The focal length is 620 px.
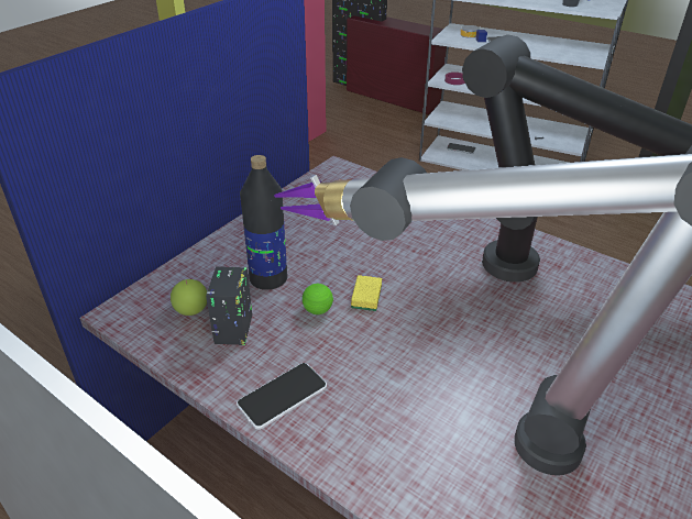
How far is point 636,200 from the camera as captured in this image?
72.3 centimetres

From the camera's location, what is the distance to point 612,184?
2.389ft

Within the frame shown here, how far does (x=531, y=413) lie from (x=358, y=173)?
3.221 ft

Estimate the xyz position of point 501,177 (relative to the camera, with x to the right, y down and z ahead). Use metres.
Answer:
(0.195, -0.103, 0.788)

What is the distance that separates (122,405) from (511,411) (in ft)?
3.534

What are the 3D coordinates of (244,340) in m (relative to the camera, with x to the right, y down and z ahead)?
(-0.205, 0.163, 1.255)

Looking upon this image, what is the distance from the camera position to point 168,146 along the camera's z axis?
58.29 inches

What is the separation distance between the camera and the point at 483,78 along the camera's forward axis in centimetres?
121.8

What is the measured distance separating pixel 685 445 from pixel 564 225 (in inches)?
69.13

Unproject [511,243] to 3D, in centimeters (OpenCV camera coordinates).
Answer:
(36.5, -3.6, 139.3)

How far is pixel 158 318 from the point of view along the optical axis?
1.321 meters

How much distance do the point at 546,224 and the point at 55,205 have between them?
6.841 ft

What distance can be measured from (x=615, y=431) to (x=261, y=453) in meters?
0.620

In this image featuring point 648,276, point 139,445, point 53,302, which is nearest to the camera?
point 139,445

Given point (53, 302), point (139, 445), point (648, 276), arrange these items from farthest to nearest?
1. point (53, 302)
2. point (648, 276)
3. point (139, 445)

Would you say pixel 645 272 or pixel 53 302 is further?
pixel 53 302

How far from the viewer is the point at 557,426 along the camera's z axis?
979mm

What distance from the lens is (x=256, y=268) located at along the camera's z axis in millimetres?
1364

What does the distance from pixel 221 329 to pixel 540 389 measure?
0.606 meters

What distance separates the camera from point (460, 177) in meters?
0.813

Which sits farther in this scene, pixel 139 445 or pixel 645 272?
pixel 645 272

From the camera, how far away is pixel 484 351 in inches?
49.51
